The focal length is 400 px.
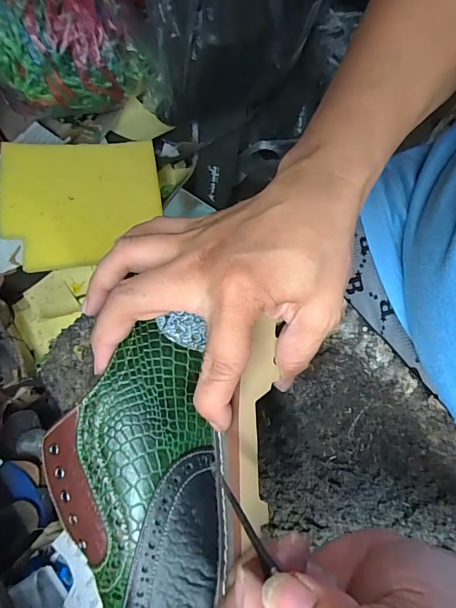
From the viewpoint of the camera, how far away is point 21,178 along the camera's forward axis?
678 mm

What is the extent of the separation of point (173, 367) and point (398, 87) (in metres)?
0.197

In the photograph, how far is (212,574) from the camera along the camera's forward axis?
0.199m

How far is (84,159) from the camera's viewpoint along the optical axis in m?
0.704

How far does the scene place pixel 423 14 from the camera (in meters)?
0.220

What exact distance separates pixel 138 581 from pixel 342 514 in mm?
158

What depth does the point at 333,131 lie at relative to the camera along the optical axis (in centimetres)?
21.1

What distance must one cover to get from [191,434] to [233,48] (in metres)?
0.666

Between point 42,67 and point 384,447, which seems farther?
point 42,67

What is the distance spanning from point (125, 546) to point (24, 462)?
519mm

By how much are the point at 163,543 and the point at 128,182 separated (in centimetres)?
65.5

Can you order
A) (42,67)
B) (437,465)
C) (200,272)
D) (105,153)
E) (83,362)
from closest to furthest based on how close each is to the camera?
(200,272) < (437,465) < (83,362) < (42,67) < (105,153)

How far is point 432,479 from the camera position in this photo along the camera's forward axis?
280mm

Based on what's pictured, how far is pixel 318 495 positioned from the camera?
11.41 inches

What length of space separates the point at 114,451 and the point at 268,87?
0.794 m

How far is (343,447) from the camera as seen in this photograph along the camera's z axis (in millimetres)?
293

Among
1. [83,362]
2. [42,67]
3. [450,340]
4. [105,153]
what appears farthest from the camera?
[105,153]

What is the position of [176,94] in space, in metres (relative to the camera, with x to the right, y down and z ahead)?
(-0.092, -0.372, 0.701)

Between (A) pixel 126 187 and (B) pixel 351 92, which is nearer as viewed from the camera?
(B) pixel 351 92

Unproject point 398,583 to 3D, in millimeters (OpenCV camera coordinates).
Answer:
(60, 98, 141)

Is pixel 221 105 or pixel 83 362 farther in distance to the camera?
pixel 221 105

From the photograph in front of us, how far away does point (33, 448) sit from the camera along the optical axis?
0.652 m

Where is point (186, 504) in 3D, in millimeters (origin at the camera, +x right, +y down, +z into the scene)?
(-22, 103, 204)
